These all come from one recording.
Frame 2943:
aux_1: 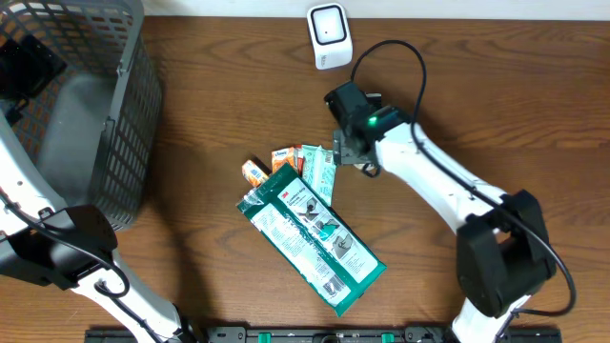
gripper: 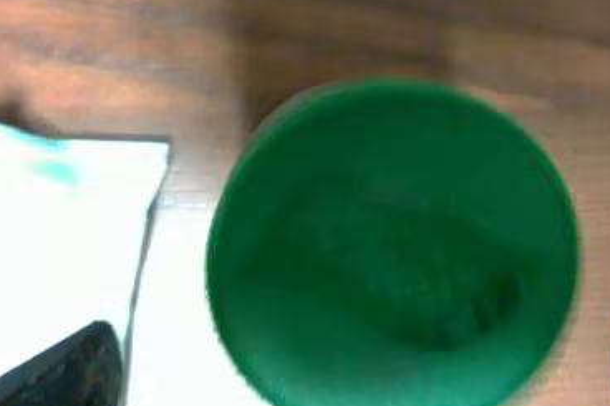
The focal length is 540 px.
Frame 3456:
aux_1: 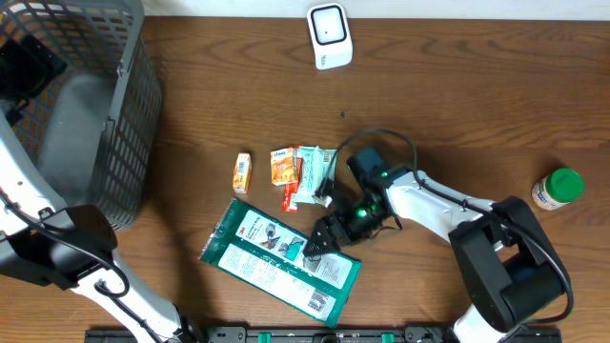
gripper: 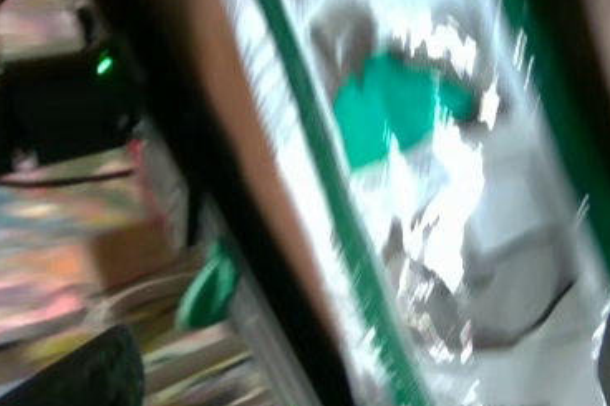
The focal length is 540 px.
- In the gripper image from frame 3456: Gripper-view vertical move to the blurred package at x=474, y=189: up
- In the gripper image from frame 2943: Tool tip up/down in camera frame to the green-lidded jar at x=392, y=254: up
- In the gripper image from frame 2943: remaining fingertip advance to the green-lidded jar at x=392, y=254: 6 millimeters
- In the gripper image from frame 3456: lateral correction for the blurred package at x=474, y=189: right
